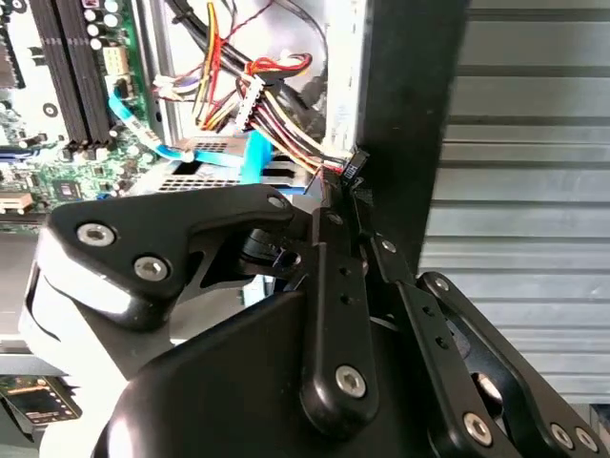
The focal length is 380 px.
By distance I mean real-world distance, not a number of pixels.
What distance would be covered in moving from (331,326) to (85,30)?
1.011ft

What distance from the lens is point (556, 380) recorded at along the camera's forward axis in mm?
493

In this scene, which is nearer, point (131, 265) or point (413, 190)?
point (131, 265)

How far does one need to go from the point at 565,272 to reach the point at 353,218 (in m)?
0.38

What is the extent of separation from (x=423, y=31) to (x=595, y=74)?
0.889 feet

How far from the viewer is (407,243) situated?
0.19 meters

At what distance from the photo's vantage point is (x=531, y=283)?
41.7cm

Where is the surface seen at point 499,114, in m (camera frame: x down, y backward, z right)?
(-0.099, -0.329, 0.173)

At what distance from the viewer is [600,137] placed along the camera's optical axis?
0.34 meters

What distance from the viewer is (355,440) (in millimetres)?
65

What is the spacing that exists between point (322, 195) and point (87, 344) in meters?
0.10

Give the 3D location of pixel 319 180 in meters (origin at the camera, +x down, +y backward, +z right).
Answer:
(-0.019, -0.154, 0.007)

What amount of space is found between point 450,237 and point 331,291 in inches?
13.24

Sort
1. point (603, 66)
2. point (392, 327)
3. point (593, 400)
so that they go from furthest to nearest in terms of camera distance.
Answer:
1. point (593, 400)
2. point (603, 66)
3. point (392, 327)

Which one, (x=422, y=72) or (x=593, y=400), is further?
(x=593, y=400)

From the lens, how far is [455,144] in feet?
1.12

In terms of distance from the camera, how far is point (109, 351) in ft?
0.22

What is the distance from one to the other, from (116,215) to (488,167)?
1.151ft

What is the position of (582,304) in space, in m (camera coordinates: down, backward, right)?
(0.090, -0.431, 0.323)

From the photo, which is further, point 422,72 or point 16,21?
point 16,21

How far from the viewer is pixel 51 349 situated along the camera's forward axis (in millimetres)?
73

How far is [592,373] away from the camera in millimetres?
486

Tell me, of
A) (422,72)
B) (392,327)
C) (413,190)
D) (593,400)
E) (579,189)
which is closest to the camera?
(392,327)
